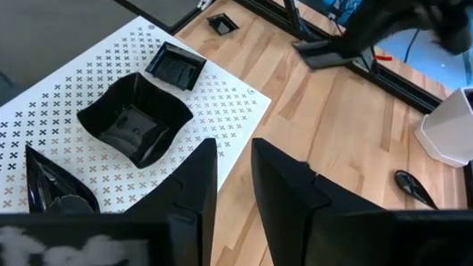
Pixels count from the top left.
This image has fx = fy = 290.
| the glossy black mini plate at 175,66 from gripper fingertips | 280 millimetres |
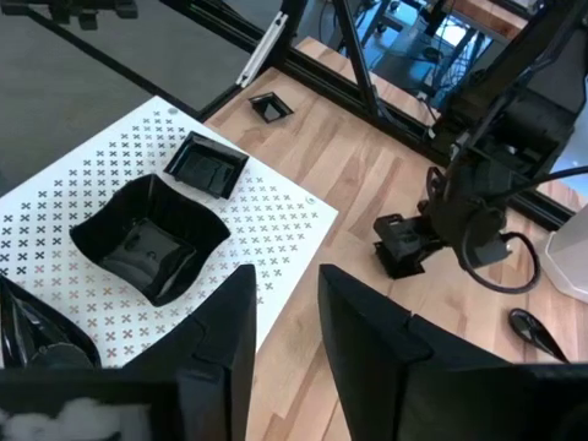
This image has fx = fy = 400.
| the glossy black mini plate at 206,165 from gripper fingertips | 281 millimetres |
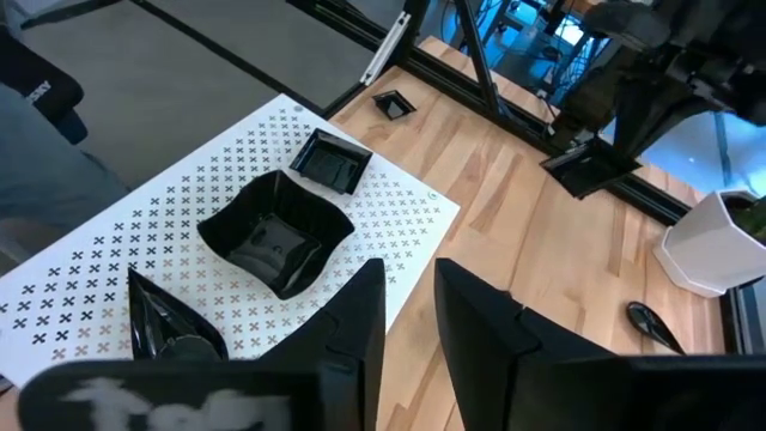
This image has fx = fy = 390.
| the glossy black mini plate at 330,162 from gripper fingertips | 281 millimetres |
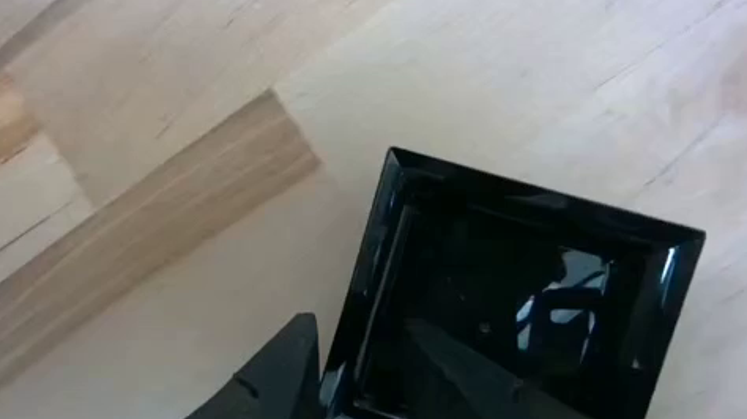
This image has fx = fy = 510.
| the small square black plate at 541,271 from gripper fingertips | 40 millimetres |
